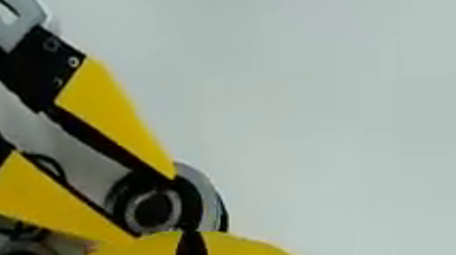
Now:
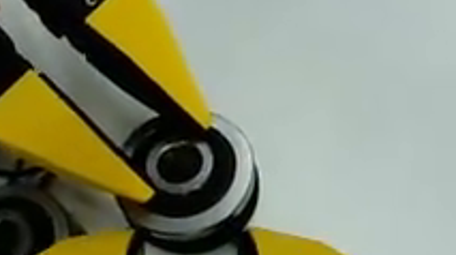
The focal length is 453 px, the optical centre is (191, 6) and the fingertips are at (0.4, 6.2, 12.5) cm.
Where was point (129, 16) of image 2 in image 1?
[91, 93]
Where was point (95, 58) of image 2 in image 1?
[70, 129]
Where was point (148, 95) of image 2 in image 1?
[120, 156]
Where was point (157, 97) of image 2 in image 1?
[126, 158]
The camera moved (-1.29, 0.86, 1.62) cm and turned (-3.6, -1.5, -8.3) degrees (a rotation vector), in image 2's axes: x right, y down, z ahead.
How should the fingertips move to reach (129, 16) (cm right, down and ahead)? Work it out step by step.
Match in image 1: (91, 93)
Lens distortion: small
Without the rotation = (91, 93) rotated by (3.6, 1.5, 8.3) degrees = (95, 49)
Shift in x = 95 − 129 = -34 px
Pixels from centre = 95 − 191 = -96 px
Depth = (focal length × move right − pixels from centre × move ahead) ÷ shift = (453 × (-1.29) − (-96) × 1.62) ÷ (-34) = (-584.37 − (-155.52)) ÷ (-34) = -428.85 ÷ (-34) = 12.6 cm
Right of the camera = (x − centre x) × depth ÷ focal length = (129 − 191) × 12.6 ÷ 453 = -1.7 cm
Down from the camera = (y − centre y) × depth ÷ focal length = (16 − 6) × 12.6 ÷ 453 = 0.3 cm
From the fingertips = (right, down, depth) − fingertips = (-1.7, 0.3, 12.6) − (0.4, 6.2, 12.5) = (-2.1, -5.9, 0.1) cm
Between the fingers? no
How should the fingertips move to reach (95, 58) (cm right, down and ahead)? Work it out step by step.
Match in image 1: (70, 129)
Lens distortion: too large to triangulate
Depth ≈ 13.7 cm
Right of the camera = (x − centre x) × depth ÷ focal length = (95 − 191) × 13.7 ÷ 453 = -2.9 cm
Down from the camera = (y − centre y) × depth ÷ focal length = (58 − 6) × 13.7 ÷ 453 = 1.6 cm
From the fingertips = (right, down, depth) − fingertips = (-2.9, 1.6, 13.7) − (0.4, 6.2, 12.5) = (-3.3, -4.6, 1.2) cm
Between the fingers? no
